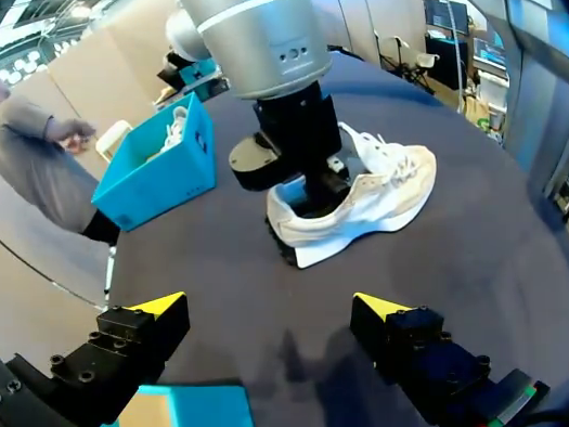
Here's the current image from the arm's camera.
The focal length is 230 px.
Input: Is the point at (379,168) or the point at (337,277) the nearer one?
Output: point at (379,168)
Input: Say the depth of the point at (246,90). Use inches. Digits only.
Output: 6
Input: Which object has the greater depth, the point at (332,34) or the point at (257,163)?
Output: point at (332,34)
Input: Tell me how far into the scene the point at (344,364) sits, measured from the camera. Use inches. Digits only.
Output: 9
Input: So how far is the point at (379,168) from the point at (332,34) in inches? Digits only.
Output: 87
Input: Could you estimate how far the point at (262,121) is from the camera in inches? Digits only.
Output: 8
